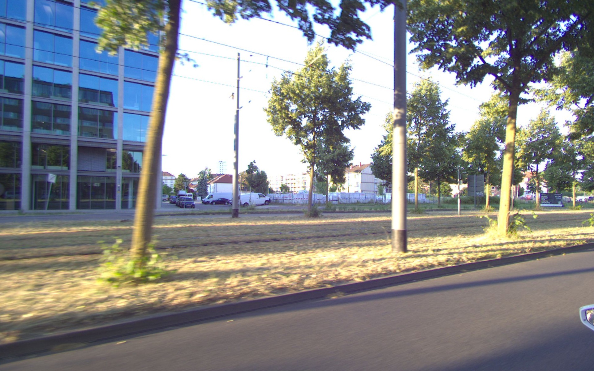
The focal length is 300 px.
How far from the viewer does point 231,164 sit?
16405 millimetres

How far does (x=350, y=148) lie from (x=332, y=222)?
1988 centimetres

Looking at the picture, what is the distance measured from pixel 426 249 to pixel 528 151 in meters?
34.5

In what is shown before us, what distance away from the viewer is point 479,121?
1122 inches

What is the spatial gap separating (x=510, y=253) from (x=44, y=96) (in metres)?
40.2

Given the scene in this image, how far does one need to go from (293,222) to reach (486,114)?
904 centimetres

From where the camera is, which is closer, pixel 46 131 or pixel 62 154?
pixel 46 131

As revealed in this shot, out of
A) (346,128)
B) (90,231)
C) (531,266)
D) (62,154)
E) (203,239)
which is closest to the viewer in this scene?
(531,266)

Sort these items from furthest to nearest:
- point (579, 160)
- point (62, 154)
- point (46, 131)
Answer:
1. point (62, 154)
2. point (579, 160)
3. point (46, 131)

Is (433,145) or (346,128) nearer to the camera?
(346,128)

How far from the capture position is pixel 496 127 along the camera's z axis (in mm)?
30126

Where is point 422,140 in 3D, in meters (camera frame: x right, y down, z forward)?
(9.91, -3.69, 24.56)

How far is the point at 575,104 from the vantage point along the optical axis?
1530cm

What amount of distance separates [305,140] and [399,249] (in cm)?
1372

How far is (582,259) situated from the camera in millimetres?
7278

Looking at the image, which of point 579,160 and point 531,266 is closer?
point 531,266

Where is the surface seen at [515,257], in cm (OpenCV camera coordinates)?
(505, 157, 710)

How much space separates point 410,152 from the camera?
24.0 metres

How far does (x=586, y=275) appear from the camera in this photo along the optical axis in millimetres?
5827

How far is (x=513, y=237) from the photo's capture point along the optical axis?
9.04 metres

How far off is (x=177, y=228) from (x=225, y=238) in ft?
10.8

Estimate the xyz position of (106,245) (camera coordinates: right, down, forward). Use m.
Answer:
(-4.75, 1.37, 7.49)

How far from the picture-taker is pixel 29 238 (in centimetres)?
858
